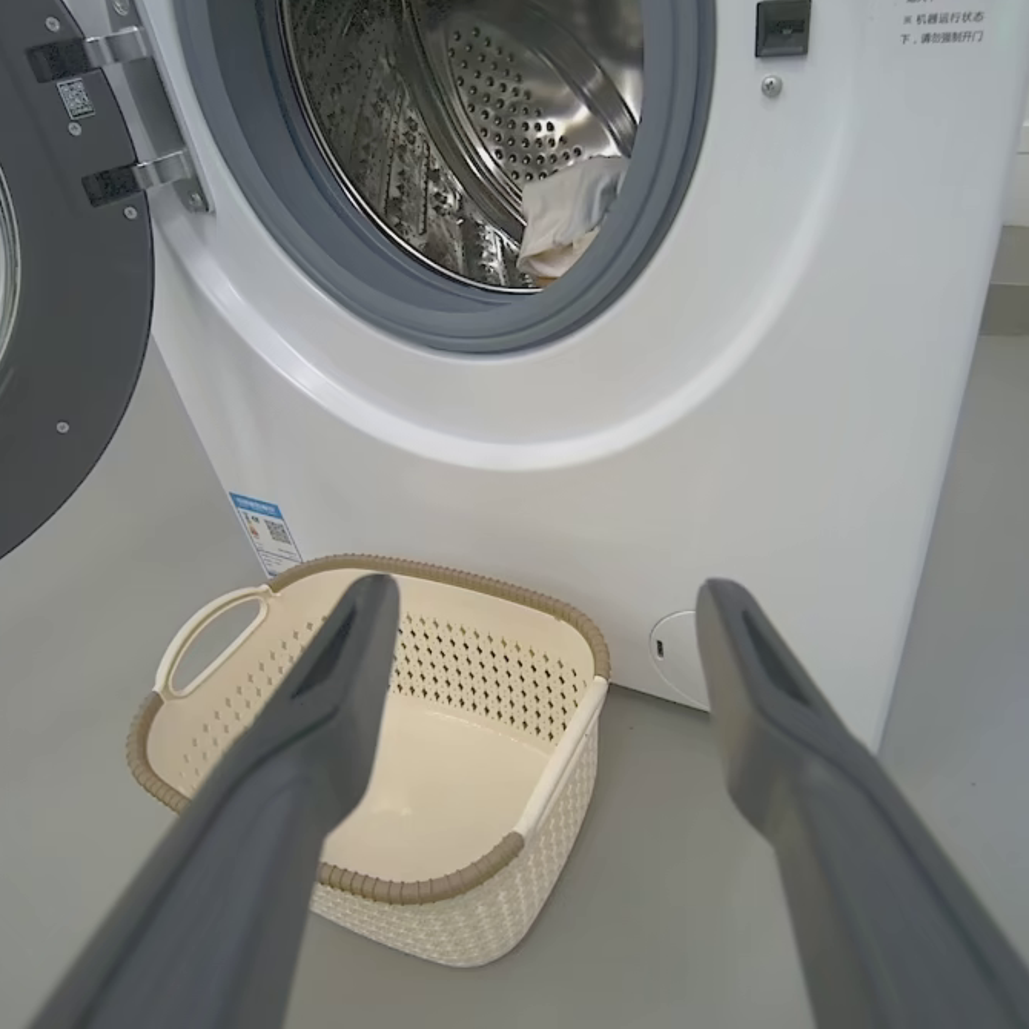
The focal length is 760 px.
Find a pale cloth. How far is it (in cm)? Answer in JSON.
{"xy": [565, 214], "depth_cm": 51.9}
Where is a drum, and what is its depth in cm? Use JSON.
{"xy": [524, 76], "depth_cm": 63.7}
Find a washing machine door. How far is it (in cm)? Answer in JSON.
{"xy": [62, 432], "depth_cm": 46.8}
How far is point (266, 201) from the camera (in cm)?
48.2
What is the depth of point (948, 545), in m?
0.636
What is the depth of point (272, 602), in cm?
53.8
